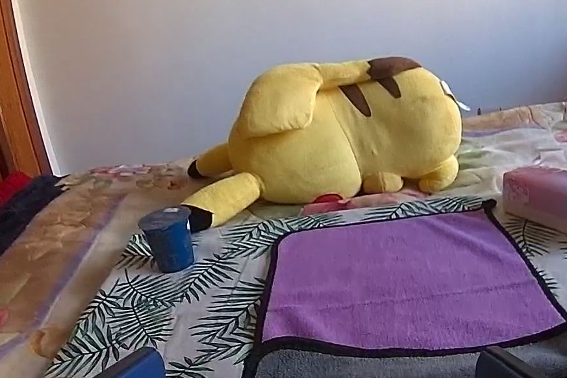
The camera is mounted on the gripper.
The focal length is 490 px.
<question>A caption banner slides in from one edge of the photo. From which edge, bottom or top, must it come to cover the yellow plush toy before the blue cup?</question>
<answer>top</answer>
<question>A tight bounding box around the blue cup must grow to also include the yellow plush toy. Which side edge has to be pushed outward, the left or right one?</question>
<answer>right</answer>
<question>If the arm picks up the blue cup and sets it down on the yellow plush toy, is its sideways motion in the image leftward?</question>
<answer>no</answer>
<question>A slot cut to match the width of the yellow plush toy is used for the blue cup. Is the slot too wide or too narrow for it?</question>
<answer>too wide</answer>
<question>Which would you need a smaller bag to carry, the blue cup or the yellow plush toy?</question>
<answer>the blue cup</answer>
